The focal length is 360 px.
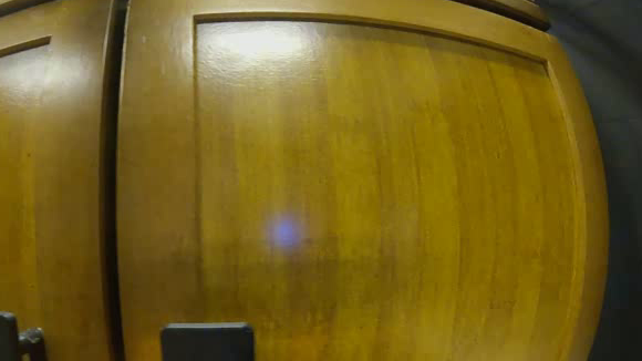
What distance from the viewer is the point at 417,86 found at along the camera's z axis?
162 mm

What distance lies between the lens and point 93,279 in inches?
4.57

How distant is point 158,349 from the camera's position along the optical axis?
11.6cm

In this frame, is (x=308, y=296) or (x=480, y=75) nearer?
(x=308, y=296)

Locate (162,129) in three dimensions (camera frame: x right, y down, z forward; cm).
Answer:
(-6.2, -2.5, 13.2)

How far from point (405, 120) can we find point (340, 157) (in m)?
0.04

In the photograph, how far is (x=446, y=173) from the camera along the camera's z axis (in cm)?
15.7

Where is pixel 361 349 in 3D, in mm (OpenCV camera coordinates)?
(22, 79, 137)

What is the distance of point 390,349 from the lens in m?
0.14

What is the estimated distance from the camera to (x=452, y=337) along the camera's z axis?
0.482ft

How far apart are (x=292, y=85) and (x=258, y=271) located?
0.09 meters

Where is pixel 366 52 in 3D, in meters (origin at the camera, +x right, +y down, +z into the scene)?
(0.026, -0.069, 0.160)

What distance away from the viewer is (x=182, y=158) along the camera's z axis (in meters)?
0.13

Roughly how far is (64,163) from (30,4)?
12.8 cm

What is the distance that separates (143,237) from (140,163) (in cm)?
3.4

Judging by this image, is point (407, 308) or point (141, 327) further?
point (407, 308)

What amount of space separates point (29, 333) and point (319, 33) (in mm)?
207

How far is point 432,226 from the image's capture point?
0.498 feet

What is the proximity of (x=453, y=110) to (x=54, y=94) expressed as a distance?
0.19 meters

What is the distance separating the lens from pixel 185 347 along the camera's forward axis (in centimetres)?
10.0

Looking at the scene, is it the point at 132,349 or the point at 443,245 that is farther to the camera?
the point at 443,245
